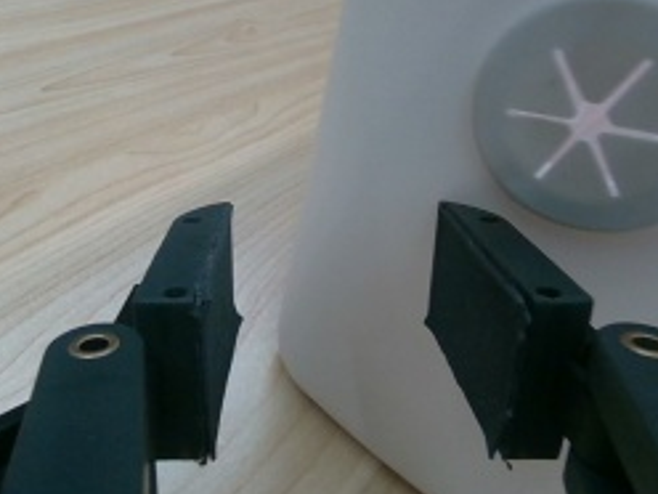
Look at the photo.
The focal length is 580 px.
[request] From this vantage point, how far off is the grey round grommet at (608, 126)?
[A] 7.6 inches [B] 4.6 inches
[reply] B
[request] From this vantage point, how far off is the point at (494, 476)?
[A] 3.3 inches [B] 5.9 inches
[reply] B
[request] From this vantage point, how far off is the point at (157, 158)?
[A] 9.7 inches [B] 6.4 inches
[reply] A
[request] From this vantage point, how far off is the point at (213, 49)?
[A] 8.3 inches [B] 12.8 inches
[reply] B
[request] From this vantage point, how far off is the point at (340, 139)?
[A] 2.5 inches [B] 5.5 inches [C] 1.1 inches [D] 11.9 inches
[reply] B
